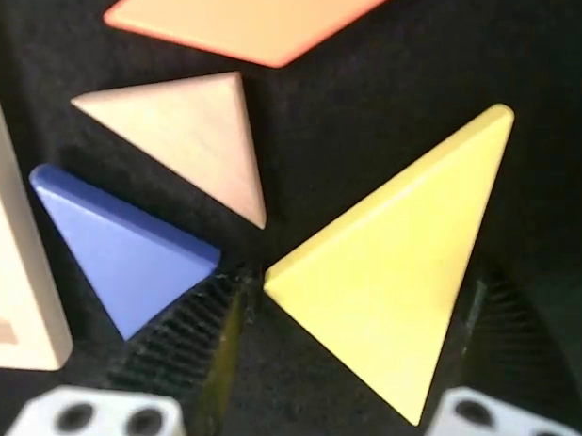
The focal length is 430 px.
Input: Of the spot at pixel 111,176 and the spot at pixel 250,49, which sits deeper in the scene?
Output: The spot at pixel 111,176
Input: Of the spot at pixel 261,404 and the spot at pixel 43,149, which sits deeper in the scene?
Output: The spot at pixel 261,404
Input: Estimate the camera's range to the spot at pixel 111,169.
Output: 4.0 inches
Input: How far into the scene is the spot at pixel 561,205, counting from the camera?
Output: 4.0 inches
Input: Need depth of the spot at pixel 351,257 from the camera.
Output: 4.3 inches
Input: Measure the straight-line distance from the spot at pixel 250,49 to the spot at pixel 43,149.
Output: 2.2 inches
